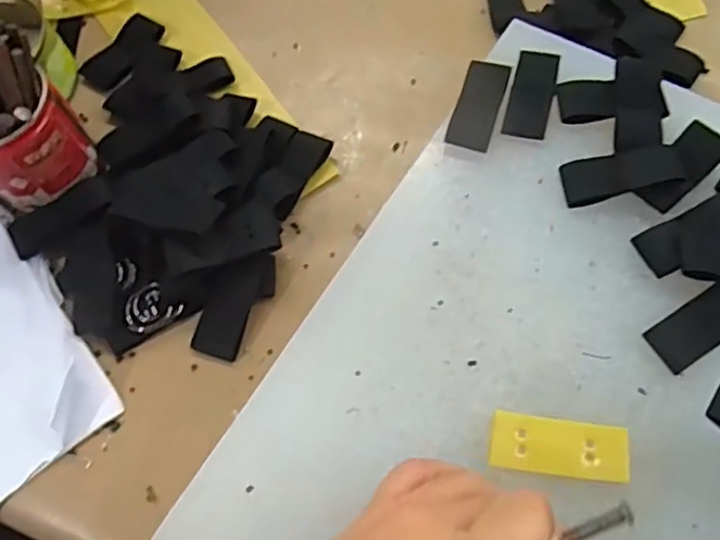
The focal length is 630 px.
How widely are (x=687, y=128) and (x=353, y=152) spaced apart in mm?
199

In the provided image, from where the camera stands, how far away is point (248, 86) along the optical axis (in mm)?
434

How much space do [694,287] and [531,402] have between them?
103 mm

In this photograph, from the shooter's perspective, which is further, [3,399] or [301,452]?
[3,399]

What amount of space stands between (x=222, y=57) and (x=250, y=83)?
1.20 inches

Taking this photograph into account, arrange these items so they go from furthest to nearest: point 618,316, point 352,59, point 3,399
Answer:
point 352,59, point 3,399, point 618,316

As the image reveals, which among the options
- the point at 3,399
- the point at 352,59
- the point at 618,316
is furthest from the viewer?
the point at 352,59

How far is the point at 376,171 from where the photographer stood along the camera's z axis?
39.8cm

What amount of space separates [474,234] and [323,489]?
0.149m

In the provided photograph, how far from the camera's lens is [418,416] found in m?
0.296

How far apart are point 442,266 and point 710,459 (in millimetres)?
155

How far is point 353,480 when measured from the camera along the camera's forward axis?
11.32 inches

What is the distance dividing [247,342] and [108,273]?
0.292 feet

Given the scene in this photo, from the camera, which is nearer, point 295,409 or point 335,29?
point 295,409

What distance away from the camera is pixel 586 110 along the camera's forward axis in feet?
1.153

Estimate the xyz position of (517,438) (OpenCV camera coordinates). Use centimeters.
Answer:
(7.3, 7.8, 28.6)

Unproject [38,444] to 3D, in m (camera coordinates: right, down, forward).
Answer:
(-0.163, 0.090, 0.336)

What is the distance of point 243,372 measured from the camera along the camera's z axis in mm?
353

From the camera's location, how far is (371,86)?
1.405 feet

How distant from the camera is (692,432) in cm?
27.7

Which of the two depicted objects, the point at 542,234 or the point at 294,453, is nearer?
the point at 294,453

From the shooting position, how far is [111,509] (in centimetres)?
32.7

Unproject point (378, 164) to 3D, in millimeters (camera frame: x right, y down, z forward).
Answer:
(12, -67, 400)
